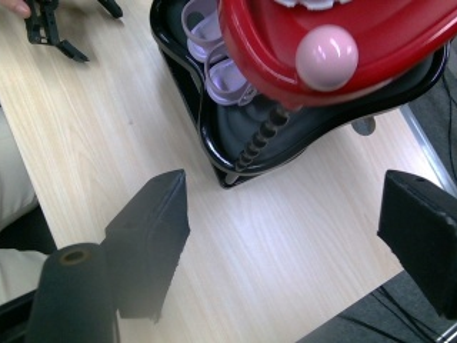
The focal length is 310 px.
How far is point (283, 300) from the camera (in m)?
0.456
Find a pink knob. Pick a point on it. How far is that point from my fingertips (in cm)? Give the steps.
Where the fingertips would meet: pixel (281, 194), depth ≈ 11.2 cm
Pink knob: pixel (327, 49), depth ≈ 14.9 cm
Ahead = object depth - fingertip depth = 14.9 - 11.2 = 3.7 cm
Right of the fingertips ≈ 2.6 cm
Down from the fingertips ≈ -6.7 cm
Distance = √(ahead² + right² + down²) = √(3.7² + 2.6² + (-6.7)²) = 8.1 cm
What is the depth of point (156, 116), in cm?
47.5
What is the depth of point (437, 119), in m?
1.395
